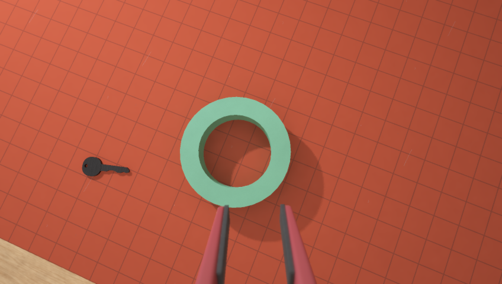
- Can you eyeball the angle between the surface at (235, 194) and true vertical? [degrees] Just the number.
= 90
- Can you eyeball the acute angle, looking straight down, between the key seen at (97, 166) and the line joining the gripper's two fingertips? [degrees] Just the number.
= 8
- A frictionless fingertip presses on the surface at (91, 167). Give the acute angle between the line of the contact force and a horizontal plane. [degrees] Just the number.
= 90
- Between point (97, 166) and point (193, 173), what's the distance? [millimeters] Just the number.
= 118
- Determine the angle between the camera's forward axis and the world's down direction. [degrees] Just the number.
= 8
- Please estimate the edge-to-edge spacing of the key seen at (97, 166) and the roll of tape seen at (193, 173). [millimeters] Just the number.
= 66
